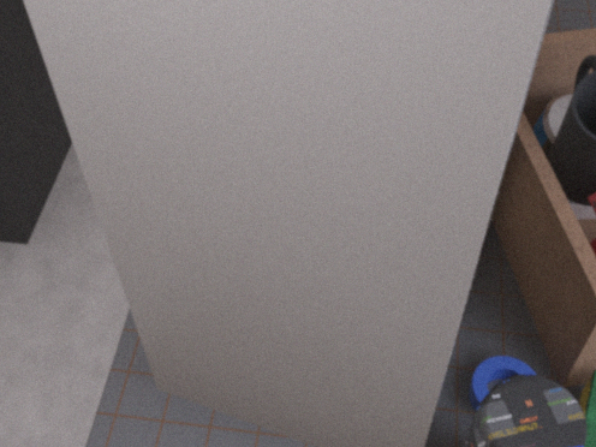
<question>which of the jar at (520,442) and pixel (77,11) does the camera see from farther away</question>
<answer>The jar at (520,442).</answer>
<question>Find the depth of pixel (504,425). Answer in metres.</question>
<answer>Roughly 0.483m.</answer>
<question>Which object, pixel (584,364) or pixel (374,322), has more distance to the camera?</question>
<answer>Pixel (584,364), it's more distant.</answer>
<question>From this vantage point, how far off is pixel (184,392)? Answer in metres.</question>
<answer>0.629m from the camera.</answer>
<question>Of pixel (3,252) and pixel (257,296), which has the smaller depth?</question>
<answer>Pixel (257,296) is closest.</answer>
